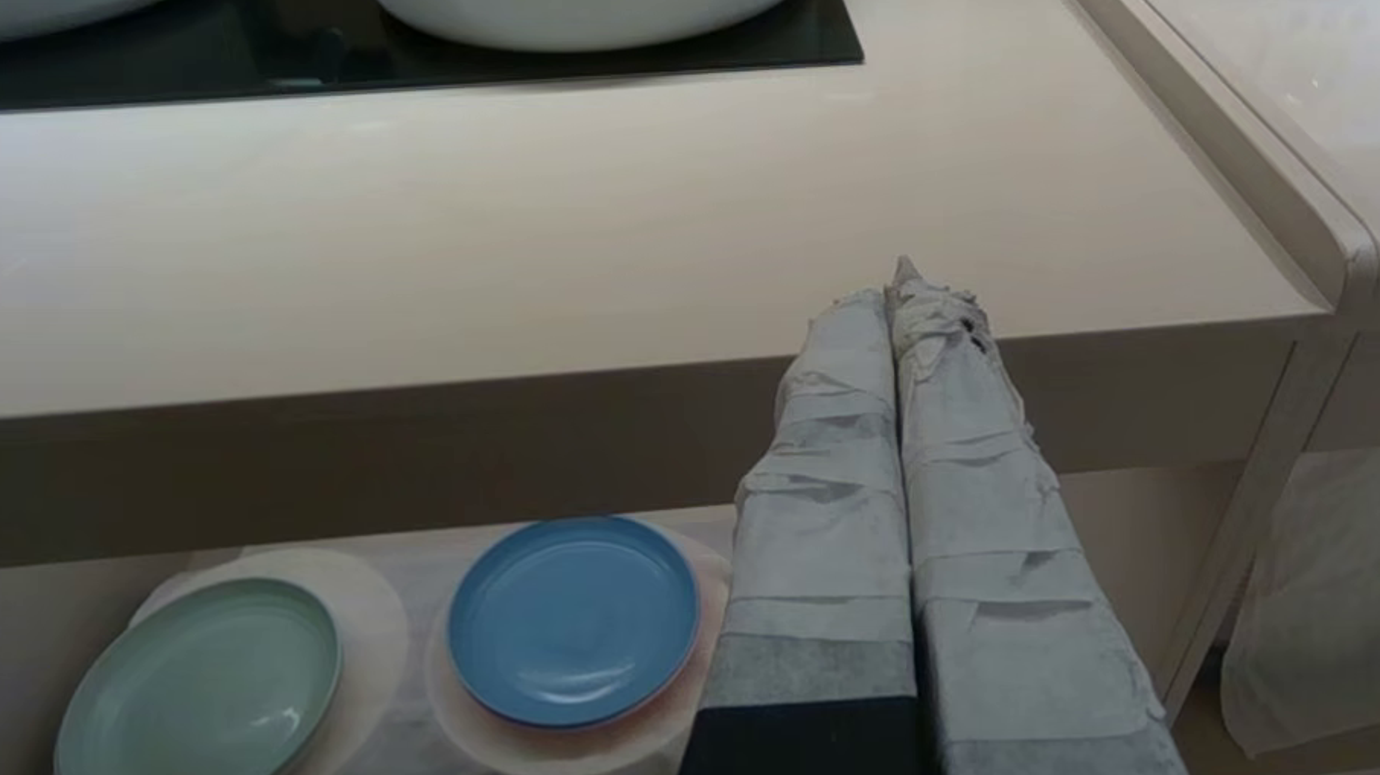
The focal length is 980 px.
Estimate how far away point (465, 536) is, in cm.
83.2
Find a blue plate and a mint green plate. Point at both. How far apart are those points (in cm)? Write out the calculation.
Blue plate: at (571, 620), depth ~ 76.6 cm
Mint green plate: at (200, 701), depth ~ 71.5 cm
Gap across the image ~ 26.9 cm
Depth gap = 76.6 - 71.5 = 5.1 cm
Total distance = sqrt(gap across the image**2 + depth gap**2) = sqrt(26.9**2 + 5.1**2) = 27.4 cm
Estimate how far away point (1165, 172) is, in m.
0.498
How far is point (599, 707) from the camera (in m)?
0.703
